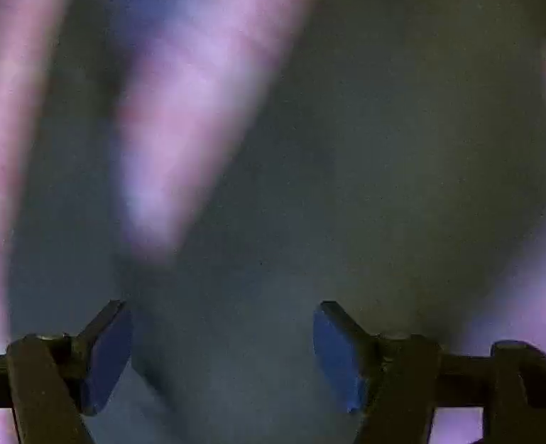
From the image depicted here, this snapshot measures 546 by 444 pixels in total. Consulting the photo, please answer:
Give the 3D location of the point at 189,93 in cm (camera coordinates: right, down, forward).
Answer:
(-5.4, -8.4, 33.4)

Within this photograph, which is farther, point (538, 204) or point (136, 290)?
point (136, 290)

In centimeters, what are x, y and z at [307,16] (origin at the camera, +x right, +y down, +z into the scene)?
(2.2, -12.5, 30.4)

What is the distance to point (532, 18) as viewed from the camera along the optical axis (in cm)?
24.5

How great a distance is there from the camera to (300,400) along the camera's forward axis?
11.10 inches

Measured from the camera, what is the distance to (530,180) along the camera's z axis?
0.798 ft

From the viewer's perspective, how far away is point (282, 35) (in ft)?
1.016

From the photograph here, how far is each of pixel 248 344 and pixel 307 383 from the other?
0.042 m

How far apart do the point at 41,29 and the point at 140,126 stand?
0.544 feet

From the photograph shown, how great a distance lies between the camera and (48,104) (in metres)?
0.394

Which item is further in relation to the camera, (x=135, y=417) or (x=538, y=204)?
(x=135, y=417)

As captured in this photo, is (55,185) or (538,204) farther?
(55,185)

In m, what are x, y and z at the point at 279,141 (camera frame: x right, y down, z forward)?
(0.004, -0.047, 0.303)

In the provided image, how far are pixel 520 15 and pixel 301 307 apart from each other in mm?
202

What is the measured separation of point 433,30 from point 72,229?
0.919ft

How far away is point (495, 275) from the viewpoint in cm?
24.6

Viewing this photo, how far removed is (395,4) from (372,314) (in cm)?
17.4

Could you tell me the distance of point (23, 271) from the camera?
0.388m

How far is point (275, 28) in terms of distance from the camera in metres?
0.312

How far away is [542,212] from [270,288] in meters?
0.153

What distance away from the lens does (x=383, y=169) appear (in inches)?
10.81
